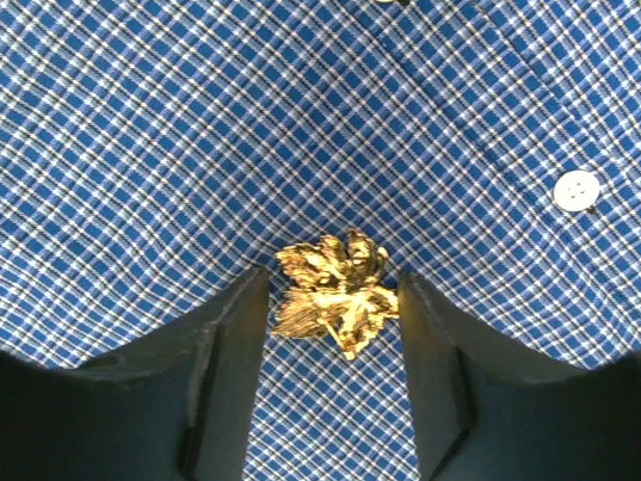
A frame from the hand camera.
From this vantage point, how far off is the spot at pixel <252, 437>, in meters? approx. 0.167 m
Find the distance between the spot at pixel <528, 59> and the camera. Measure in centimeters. approx. 12.8 cm
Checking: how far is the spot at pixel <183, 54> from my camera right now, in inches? approx. 5.1 in
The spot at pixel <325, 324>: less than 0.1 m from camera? no
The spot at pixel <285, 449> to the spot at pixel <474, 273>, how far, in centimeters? approx. 9.1 cm
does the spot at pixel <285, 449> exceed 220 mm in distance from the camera no
